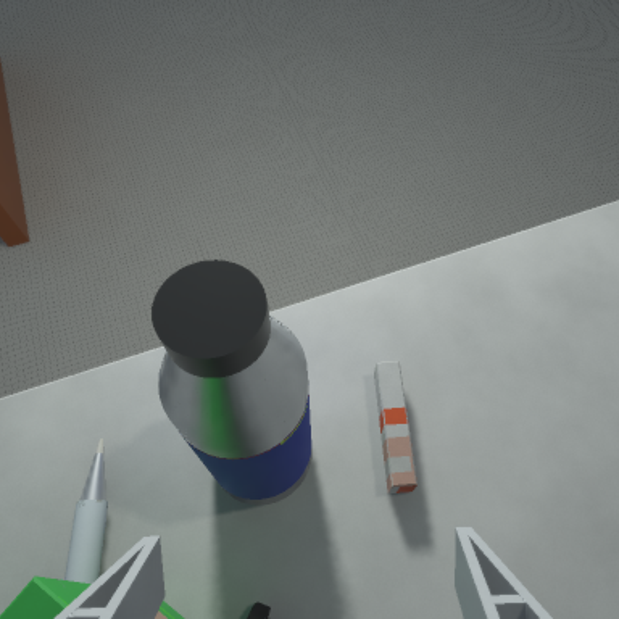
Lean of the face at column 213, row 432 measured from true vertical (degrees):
21 deg
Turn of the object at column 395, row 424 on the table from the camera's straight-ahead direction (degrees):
1 deg
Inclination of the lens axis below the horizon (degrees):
61 deg
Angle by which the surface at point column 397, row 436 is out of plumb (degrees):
90 deg
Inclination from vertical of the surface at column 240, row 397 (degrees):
21 deg
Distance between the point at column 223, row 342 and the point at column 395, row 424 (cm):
14.8cm
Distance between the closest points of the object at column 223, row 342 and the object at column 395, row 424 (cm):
3.6cm
